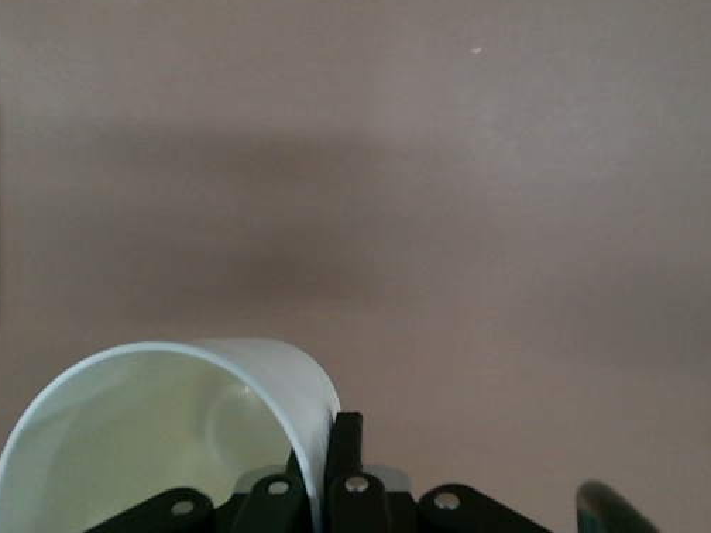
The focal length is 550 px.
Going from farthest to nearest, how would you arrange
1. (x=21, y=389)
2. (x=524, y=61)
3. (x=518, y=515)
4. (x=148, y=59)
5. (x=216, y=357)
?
(x=21, y=389), (x=148, y=59), (x=524, y=61), (x=216, y=357), (x=518, y=515)

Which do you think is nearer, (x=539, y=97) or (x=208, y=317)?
(x=539, y=97)

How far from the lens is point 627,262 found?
384mm

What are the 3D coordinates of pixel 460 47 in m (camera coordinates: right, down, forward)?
(0.072, -0.149, 0.363)

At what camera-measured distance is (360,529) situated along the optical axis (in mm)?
101

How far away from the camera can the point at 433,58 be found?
36.6 cm

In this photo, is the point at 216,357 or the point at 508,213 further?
the point at 508,213

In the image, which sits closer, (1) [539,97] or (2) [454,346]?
(1) [539,97]

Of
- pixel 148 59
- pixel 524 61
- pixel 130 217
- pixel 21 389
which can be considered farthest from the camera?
pixel 21 389

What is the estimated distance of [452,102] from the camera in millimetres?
372

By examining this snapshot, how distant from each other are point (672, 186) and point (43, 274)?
18.64 inches

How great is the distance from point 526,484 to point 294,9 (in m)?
0.395

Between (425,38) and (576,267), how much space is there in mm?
193

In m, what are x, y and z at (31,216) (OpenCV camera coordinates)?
(-0.250, -0.039, 0.423)

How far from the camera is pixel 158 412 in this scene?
17.9cm

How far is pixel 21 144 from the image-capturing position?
410 mm

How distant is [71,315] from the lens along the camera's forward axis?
438 millimetres

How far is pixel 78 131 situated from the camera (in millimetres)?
403

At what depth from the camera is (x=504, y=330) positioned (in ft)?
1.327

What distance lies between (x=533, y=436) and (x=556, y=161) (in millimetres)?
209

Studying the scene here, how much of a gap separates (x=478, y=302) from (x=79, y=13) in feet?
1.167

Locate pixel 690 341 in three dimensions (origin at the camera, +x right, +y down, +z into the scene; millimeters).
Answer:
(244, 55, 392)

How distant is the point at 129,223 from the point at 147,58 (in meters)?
0.122
